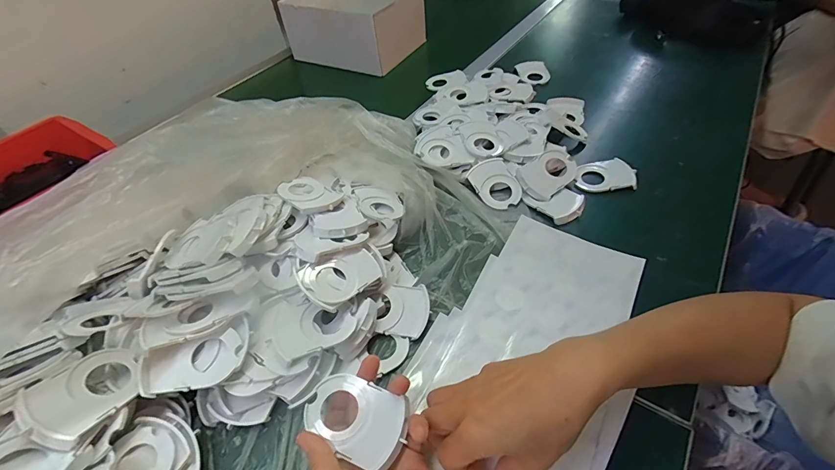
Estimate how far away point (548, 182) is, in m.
0.514
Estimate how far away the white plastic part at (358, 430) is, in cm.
29.6
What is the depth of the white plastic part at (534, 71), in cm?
74.0
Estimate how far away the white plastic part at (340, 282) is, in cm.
38.7
